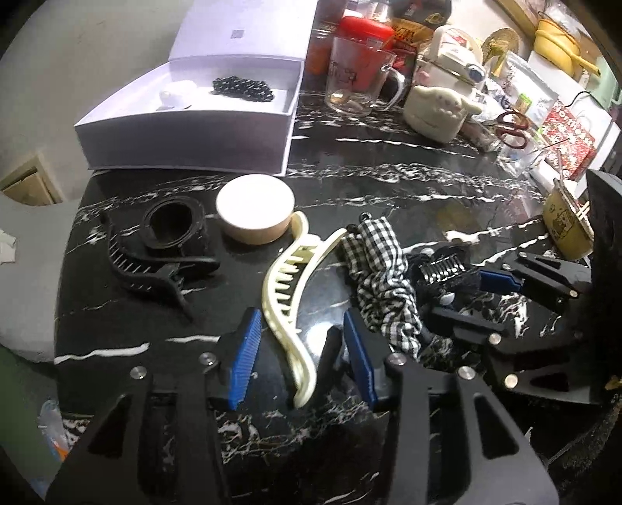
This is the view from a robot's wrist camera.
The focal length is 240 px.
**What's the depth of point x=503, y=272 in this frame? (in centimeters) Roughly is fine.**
13 centimeters

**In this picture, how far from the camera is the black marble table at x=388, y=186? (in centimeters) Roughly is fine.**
22 centimeters

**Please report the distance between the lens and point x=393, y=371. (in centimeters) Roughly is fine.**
7 centimeters

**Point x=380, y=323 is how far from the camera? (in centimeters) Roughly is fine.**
12 centimeters

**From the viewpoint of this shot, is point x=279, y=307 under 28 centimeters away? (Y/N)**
Y

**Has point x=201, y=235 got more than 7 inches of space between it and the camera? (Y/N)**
N

